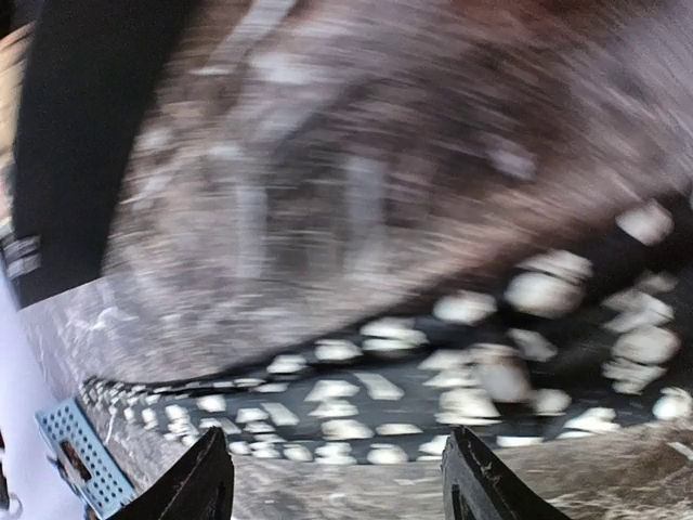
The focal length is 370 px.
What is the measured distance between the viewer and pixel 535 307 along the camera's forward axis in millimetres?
96

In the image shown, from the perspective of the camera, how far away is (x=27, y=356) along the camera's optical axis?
0.680 m

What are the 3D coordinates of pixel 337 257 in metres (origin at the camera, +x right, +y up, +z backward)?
(0.000, 0.001, -0.132)

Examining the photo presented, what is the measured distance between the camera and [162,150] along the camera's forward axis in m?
0.167

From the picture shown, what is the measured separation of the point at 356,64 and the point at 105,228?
19.6 cm

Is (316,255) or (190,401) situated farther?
(190,401)

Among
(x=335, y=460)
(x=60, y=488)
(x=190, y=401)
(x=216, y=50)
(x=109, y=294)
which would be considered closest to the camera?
(x=216, y=50)

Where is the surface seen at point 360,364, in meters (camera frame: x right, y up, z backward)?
(0.009, -0.038, -0.131)

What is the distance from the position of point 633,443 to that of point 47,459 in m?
1.054

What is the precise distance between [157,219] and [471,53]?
17.1cm

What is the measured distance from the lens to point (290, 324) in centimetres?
15.5

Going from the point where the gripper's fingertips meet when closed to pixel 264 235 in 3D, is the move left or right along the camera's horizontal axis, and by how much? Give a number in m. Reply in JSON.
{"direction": "left", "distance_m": 0.029}

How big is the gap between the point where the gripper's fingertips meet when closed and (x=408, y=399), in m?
0.036

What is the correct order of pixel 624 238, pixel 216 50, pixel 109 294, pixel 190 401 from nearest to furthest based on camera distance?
pixel 624 238 < pixel 216 50 < pixel 190 401 < pixel 109 294

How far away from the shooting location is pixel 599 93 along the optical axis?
0.074 m

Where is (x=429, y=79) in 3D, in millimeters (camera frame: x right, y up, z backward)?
(27, 53, -97)

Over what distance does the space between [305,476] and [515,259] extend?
166mm

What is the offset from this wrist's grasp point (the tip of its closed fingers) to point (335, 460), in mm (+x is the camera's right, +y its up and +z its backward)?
(-1, -42, -64)

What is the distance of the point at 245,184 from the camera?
0.145 m

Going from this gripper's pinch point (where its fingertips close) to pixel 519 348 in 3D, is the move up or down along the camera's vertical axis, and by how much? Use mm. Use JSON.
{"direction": "up", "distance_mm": 26}

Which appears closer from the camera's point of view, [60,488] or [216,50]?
[216,50]

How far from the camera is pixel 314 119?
120 mm

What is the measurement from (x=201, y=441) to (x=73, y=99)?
0.143 m

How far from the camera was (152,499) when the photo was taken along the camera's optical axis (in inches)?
2.24

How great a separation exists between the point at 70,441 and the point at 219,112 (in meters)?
0.612

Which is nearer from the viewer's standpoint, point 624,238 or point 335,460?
point 624,238

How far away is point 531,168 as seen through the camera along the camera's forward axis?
3.55 inches
